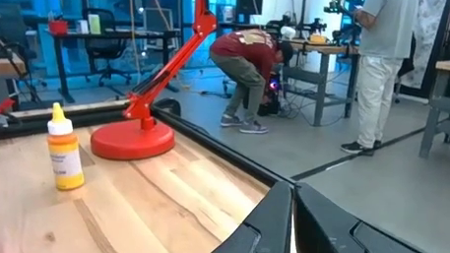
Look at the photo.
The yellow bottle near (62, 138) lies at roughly 0.424 m from the camera.
